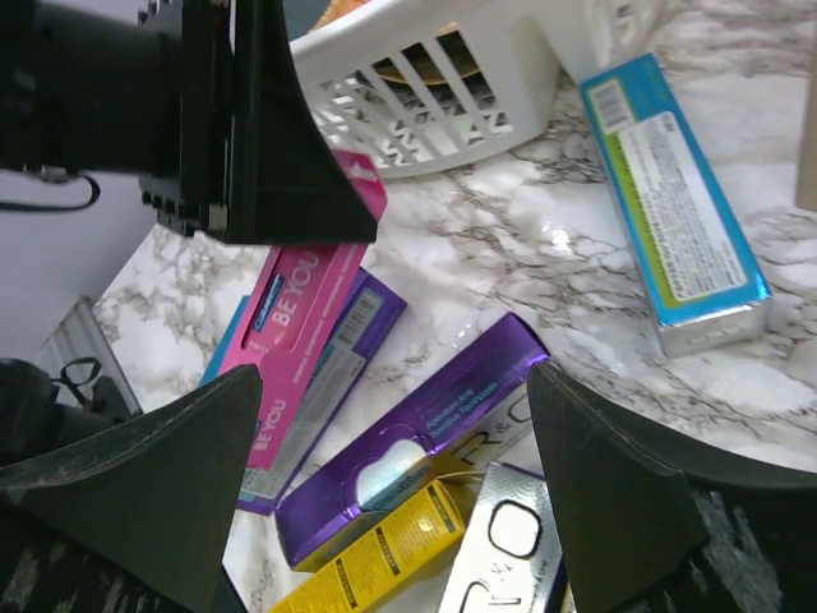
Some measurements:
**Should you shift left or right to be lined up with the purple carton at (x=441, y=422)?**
right

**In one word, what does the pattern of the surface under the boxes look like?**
Marble

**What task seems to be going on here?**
Small product boxes, such as toothpaste cartons, are being picked up and sorted.

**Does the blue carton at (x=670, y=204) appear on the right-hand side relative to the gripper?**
yes

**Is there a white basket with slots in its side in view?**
Yes, at the top of the photo.

